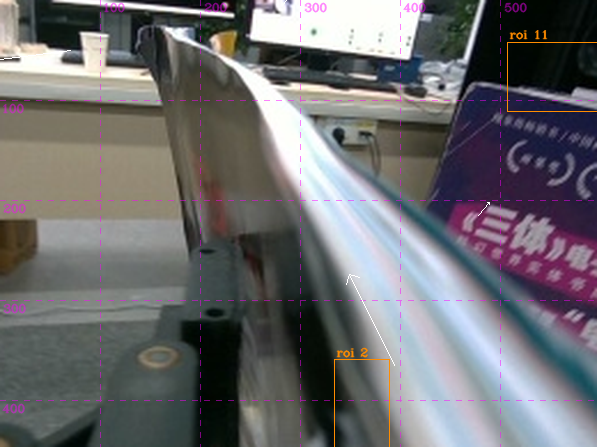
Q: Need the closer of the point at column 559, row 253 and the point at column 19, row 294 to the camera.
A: That's the point at column 559, row 253.
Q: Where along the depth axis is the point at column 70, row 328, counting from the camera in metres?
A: Close to 1.42 metres.
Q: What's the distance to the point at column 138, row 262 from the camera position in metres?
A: Roughly 1.89 metres from the viewpoint.
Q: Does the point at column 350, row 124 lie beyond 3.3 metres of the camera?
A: No
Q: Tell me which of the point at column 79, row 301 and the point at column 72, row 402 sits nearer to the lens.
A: The point at column 72, row 402 sits closer.
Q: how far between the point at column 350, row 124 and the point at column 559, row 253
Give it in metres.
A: approx 1.38 metres
